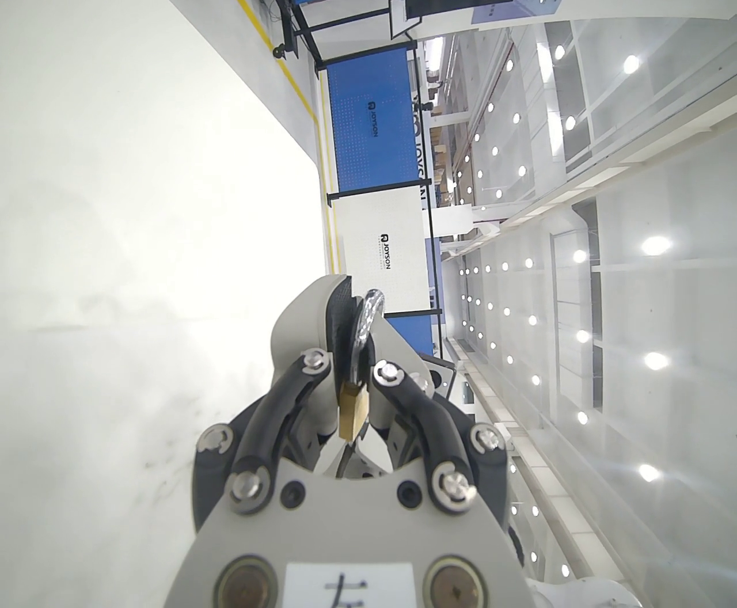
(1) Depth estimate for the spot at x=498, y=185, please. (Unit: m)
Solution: Estimated at 7.971 meters.
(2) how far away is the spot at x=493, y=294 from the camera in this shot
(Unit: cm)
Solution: Roughly 889.9 centimeters.
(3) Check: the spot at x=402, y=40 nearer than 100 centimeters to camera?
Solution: no
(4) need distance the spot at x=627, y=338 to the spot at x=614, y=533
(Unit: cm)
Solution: Looks like 429.0 centimeters.
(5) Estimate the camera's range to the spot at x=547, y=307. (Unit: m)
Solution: Maybe 7.079 meters.
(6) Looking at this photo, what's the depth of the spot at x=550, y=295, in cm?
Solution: The depth is 702.6 centimeters.
